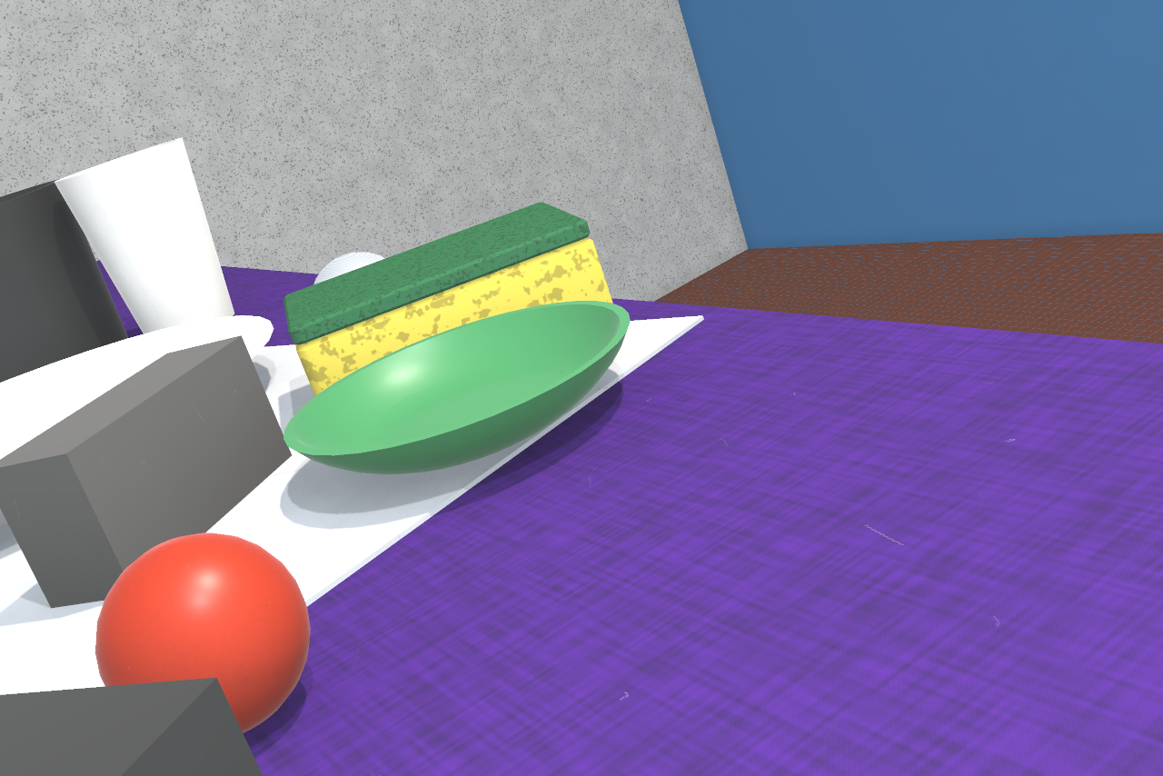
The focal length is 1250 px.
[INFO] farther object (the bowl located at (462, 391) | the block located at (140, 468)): The bowl.
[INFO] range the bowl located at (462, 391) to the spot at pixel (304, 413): 2.0 in.
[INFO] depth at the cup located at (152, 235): 25.4 in.
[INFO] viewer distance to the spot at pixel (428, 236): 139.7 in.
